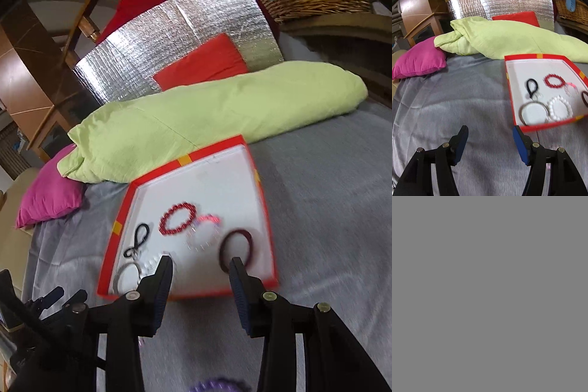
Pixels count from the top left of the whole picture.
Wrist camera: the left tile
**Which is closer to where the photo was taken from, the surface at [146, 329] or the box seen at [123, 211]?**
I'd say the surface at [146, 329].

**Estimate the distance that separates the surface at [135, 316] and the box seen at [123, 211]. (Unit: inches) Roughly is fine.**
Estimated: 13 in.

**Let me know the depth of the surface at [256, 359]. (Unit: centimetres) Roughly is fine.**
Its depth is about 11 cm.

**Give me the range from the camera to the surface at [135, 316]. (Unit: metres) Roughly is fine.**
Estimated at 0.07 m.

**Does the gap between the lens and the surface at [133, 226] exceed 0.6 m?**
No.

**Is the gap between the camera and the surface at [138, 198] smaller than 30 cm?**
No.

